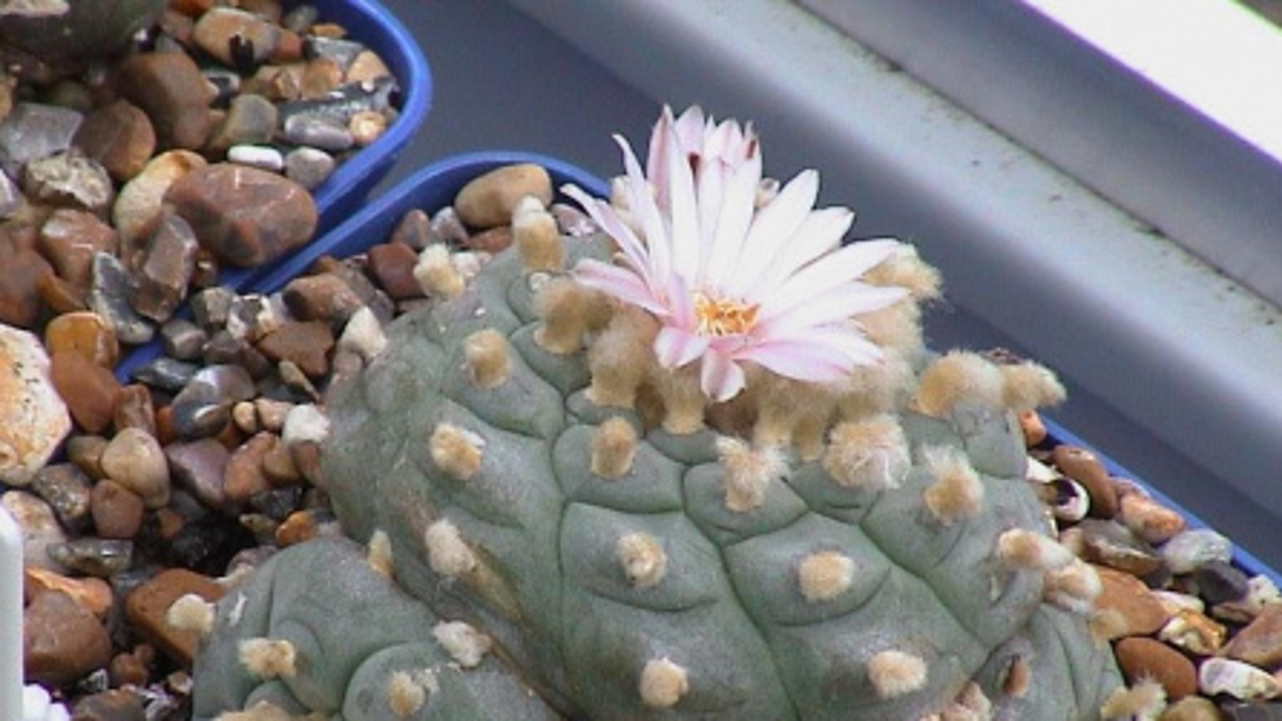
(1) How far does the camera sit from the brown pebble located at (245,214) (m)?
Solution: 0.399
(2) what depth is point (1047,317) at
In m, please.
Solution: 0.425
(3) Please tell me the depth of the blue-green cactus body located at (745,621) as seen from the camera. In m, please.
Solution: 0.303
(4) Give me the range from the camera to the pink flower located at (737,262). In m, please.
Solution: 0.313
